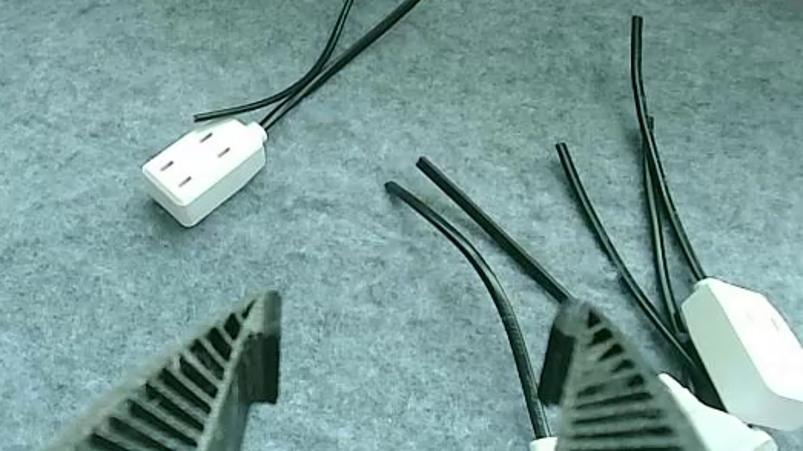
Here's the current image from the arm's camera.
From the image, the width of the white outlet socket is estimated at 0.034 m.
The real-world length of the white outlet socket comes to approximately 0.056 m.
